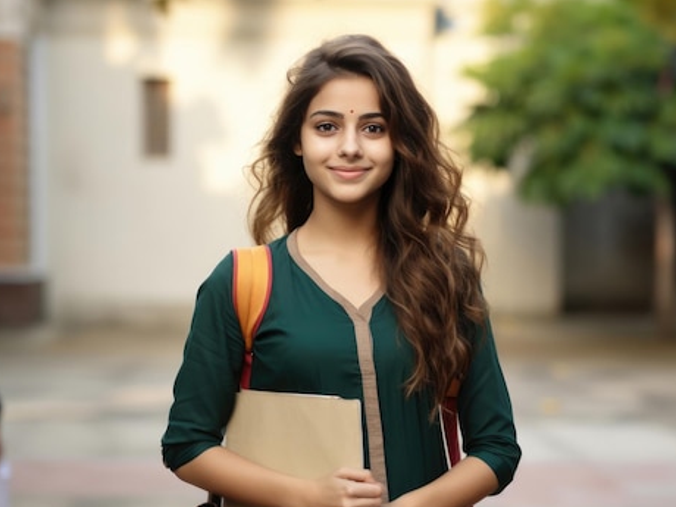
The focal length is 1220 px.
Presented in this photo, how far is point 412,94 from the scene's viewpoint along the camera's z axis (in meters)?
2.37

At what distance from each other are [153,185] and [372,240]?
18.5 m

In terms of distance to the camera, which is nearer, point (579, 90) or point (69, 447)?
point (69, 447)

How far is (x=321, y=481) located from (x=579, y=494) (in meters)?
6.06

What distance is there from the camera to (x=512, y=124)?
16349mm

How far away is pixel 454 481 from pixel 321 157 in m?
0.67

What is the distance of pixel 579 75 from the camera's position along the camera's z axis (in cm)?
1583

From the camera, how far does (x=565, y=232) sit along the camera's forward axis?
2252 centimetres

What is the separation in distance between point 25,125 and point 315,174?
17.1m

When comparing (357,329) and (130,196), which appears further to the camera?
(130,196)

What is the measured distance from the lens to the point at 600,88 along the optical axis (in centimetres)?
1595

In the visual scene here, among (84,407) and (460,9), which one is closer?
(84,407)

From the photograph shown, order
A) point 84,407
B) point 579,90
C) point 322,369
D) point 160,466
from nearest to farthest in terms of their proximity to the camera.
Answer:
point 322,369
point 160,466
point 84,407
point 579,90

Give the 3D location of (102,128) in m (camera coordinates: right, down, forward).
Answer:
(-3.96, -2.10, 20.49)

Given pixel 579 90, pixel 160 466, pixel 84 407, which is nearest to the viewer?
pixel 160 466

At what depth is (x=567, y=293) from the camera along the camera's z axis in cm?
2265

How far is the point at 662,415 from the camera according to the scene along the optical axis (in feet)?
37.8

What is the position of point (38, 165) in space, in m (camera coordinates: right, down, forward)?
(-4.84, -1.43, 19.73)

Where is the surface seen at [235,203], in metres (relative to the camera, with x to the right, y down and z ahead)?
(-1.74, -0.85, 20.74)

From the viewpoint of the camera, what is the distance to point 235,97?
20625mm

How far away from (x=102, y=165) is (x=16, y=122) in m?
3.07

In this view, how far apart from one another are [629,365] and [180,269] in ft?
27.5

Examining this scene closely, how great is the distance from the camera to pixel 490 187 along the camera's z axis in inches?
843
